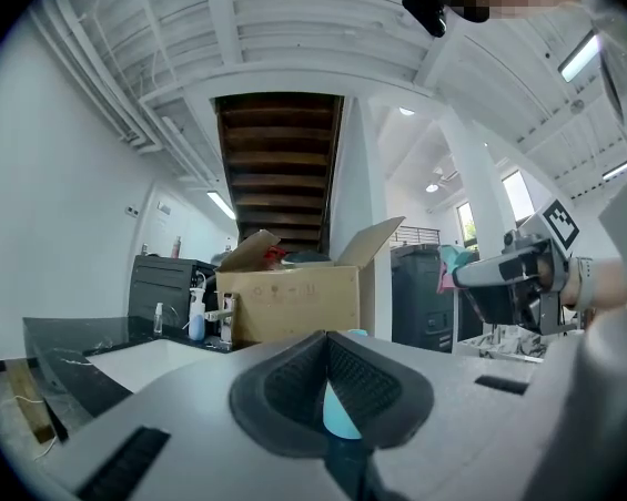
Answer this for the image: the spot at pixel <219, 243> closer to the camera than the spot at pixel <203, 177>?
1. Yes
2. No
=> 2. No
the spot at pixel <332, 215> further from lens than the spot at pixel <295, 326>
1. Yes
2. No
=> 1. Yes
depth check: the spot at pixel <291, 133> vs the spot at pixel <224, 190>, which is farther
1. the spot at pixel <291, 133>
2. the spot at pixel <224, 190>
=> 2. the spot at pixel <224, 190>
